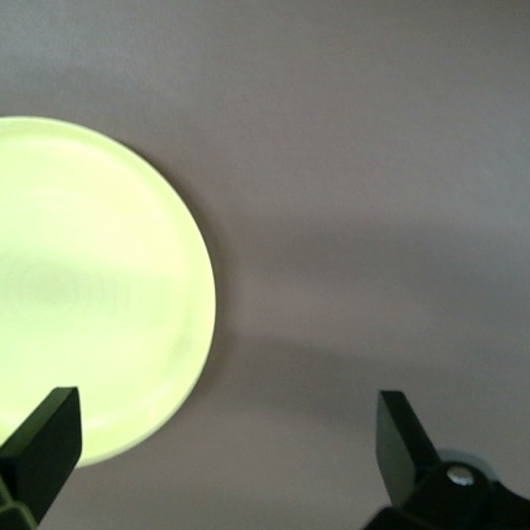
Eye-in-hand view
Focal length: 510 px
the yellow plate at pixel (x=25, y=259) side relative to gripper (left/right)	left
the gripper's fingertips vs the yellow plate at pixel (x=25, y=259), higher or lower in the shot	lower
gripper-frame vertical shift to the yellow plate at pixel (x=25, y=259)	up: 2.7 centimetres
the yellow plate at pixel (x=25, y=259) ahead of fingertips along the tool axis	10.5 centimetres
